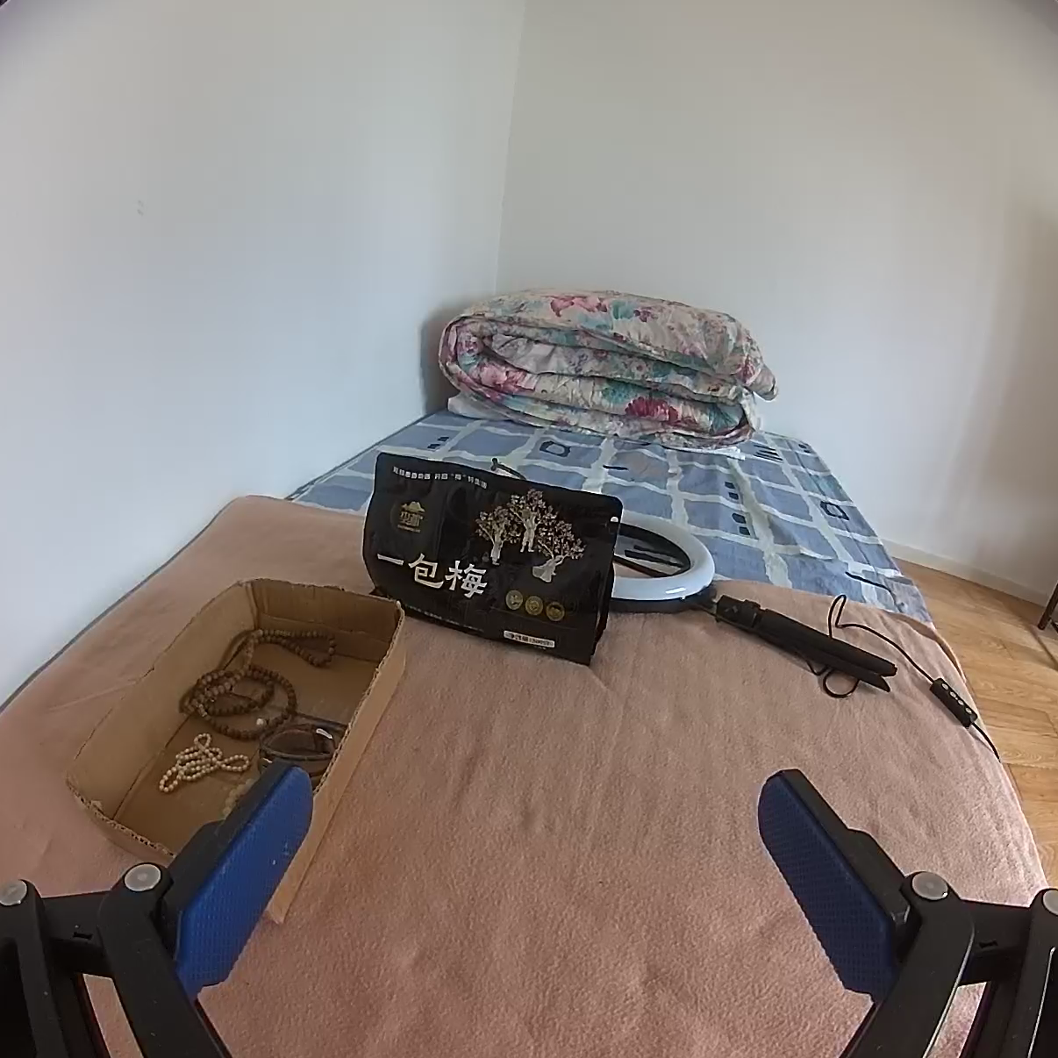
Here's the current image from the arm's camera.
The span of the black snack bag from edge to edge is one hundred forty-three millimetres.
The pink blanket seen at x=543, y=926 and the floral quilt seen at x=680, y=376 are one thousand seventy-five millimetres apart.
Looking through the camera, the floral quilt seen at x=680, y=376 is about one thousand forty-eight millimetres away.
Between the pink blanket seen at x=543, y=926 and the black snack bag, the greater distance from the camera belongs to the black snack bag.
